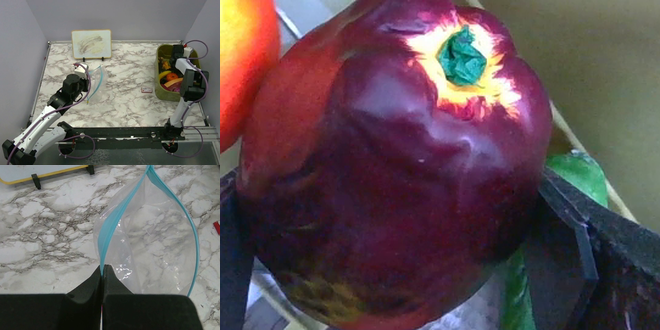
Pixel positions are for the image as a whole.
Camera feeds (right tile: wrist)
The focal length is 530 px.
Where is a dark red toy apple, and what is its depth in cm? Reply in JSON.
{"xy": [389, 150], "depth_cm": 9.1}
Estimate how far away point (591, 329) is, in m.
0.09
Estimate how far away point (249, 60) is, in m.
0.12
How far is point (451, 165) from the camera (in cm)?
9.3
